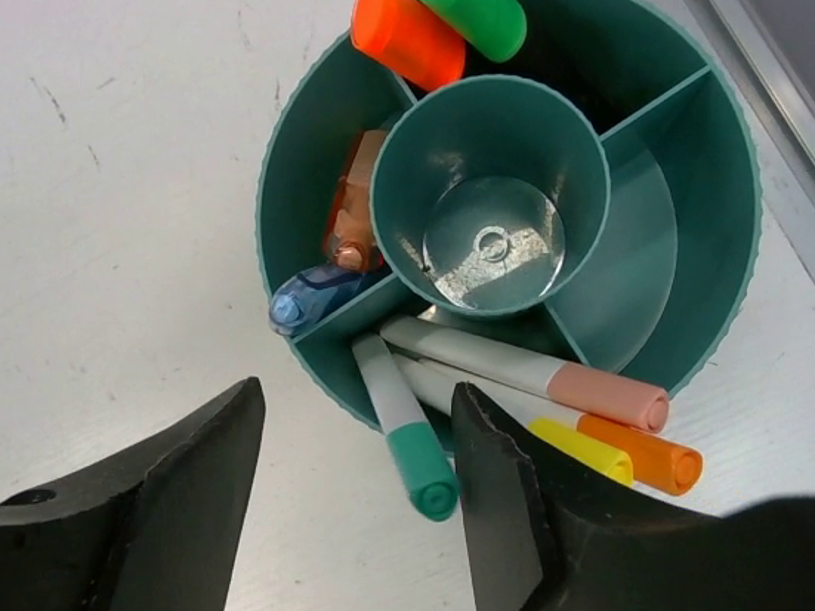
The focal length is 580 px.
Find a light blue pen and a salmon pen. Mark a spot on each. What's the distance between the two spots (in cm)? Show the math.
Light blue pen: pixel (309, 299), depth ~ 17.1 cm
Salmon pen: pixel (608, 392), depth ~ 14.6 cm
Gap in the image plane ~ 8.2 cm
Depth gap = 17.1 - 14.6 = 2.5 cm
Distance = sqrt(gap in the image plane**2 + depth gap**2) = sqrt(8.2**2 + 2.5**2) = 8.6 cm
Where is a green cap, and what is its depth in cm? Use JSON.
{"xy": [469, 6], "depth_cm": 15.6}
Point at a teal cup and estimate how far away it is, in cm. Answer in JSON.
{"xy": [712, 147], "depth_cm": 17.6}
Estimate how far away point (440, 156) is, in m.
0.191
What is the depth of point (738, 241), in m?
0.168
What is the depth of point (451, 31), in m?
0.170
